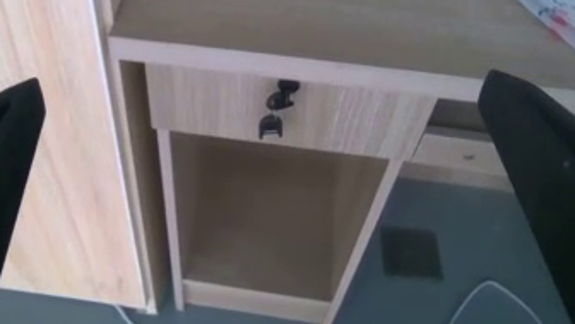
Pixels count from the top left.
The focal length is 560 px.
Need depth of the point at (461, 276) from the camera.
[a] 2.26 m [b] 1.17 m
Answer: [b] 1.17 m
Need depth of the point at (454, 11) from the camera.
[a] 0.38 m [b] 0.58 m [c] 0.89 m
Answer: [b] 0.58 m
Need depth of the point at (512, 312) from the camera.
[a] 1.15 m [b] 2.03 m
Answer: [a] 1.15 m
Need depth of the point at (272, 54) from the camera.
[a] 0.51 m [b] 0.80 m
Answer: [a] 0.51 m
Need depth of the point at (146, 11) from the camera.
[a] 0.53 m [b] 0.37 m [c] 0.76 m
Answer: [a] 0.53 m
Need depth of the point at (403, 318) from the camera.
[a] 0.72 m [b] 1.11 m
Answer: [b] 1.11 m
